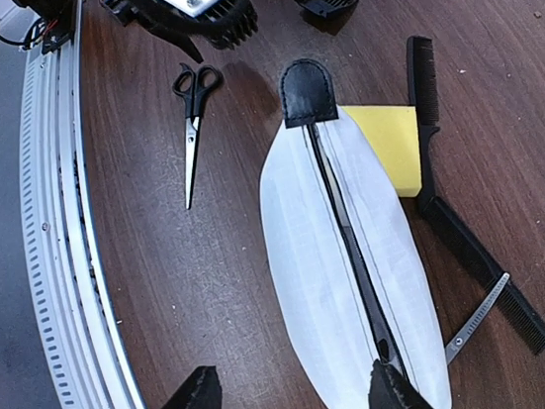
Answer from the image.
<question>The black comb @ column 445, row 222: move left or right to align with the gripper?</question>
<answer>Left</answer>
<question>For the silver blade @ column 452, row 349 to end up horizontally centred in the image, which way sideways does it need to move?</question>
<answer>Left</answer>
<question>If the gripper were moved 0.05 metres forward, would its fingertips stop short of the silver blade @ column 452, row 349?</question>
<answer>Yes</answer>
<question>For reaching the black comb @ column 445, row 222, does the silver blade @ column 452, row 349 go up or down in the picture?</question>
<answer>Up</answer>
